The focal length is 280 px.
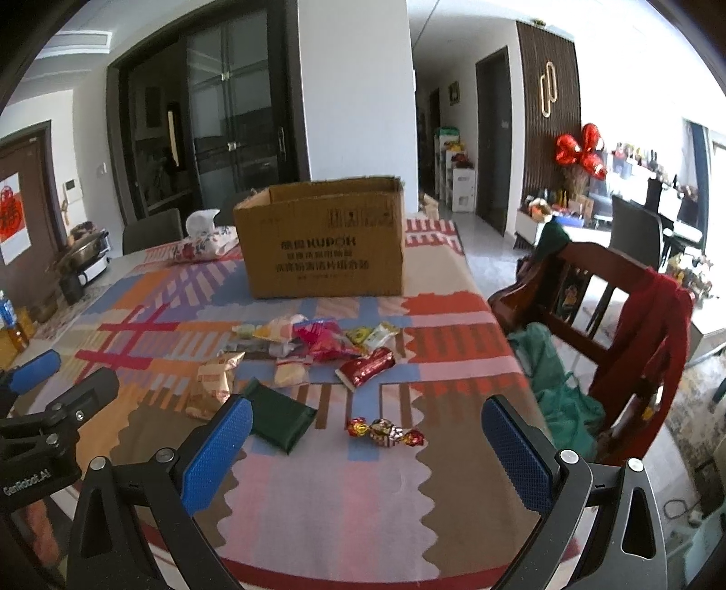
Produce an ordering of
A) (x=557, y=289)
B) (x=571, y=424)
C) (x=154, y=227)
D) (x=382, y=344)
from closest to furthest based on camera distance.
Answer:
1. (x=382, y=344)
2. (x=571, y=424)
3. (x=557, y=289)
4. (x=154, y=227)

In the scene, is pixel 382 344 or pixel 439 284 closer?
pixel 382 344

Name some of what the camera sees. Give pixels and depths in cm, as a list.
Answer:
- wooden chair (603, 317): 40.6 cm
- candy (386, 430): 20.0 cm
- green packet (279, 415): 22.7 cm

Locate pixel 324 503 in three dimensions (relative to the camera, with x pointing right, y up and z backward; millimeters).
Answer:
(-31, -140, -170)

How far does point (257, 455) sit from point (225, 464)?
150mm

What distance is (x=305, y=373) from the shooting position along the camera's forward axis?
26.7cm

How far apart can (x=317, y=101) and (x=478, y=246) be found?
1.858m

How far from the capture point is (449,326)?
33.0 cm

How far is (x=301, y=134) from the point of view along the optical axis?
1.244 m

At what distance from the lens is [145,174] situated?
6.218ft

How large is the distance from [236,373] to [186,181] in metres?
3.671

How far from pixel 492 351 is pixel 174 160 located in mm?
3877

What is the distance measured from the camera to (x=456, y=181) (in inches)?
125.63

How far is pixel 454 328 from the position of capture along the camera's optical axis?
0.326 metres

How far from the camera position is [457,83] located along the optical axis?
2.903 m

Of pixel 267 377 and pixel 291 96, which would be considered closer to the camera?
pixel 267 377

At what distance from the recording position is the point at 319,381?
0.272m

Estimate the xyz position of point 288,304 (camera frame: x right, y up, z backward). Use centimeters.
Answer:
(-11.5, 1.2, -39.7)
